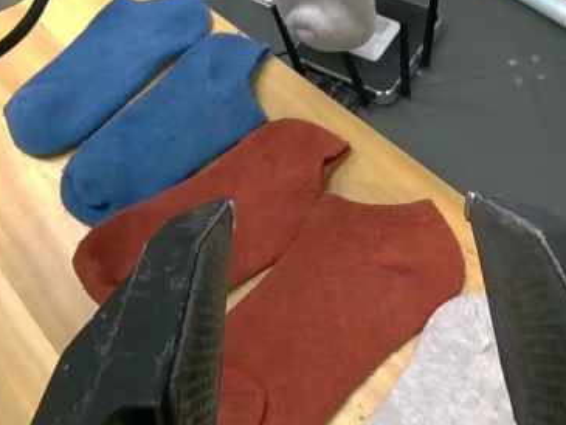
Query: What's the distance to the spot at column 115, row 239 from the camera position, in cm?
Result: It's 38.3 cm away.
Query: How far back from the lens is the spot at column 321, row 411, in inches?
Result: Somewhere near 12.9 in.
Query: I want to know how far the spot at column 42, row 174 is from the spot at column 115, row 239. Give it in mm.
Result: Around 95 mm, point to point.
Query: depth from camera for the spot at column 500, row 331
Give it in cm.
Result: About 9.5 cm from the camera.
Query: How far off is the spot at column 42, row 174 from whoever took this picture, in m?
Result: Roughly 0.435 m.
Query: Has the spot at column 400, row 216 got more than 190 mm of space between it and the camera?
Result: yes
